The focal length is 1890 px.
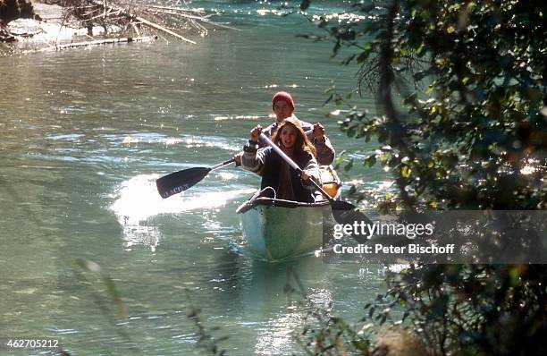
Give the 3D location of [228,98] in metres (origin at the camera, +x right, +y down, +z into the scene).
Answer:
(-0.85, -1.50, 35.84)

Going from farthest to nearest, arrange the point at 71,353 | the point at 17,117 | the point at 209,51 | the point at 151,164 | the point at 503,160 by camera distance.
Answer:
the point at 209,51 → the point at 17,117 → the point at 151,164 → the point at 71,353 → the point at 503,160

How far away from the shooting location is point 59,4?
51.0 metres

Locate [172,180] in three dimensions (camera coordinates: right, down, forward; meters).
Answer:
(-1.00, 0.02, 18.78)

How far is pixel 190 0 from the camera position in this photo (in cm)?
6519

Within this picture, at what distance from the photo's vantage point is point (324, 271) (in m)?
17.1

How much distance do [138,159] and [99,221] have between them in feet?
20.0

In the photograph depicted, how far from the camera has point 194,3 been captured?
69.3 m

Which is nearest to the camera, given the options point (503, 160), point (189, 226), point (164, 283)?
point (503, 160)

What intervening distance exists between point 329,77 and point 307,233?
931 inches

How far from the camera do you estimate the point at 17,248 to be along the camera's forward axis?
58.4ft

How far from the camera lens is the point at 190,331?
539 inches

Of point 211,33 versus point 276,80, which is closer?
point 276,80

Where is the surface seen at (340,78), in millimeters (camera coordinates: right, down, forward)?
(1452, -2144, 40750)

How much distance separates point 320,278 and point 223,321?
252cm

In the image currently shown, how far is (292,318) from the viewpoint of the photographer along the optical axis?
14.2 meters

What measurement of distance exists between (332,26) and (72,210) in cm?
1363

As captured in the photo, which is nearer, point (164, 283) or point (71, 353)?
point (71, 353)

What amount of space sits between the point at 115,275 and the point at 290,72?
26164mm

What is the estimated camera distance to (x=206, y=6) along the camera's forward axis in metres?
67.9

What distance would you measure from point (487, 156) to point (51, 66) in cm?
3456

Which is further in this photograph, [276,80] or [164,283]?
[276,80]

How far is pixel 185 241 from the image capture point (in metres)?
18.8
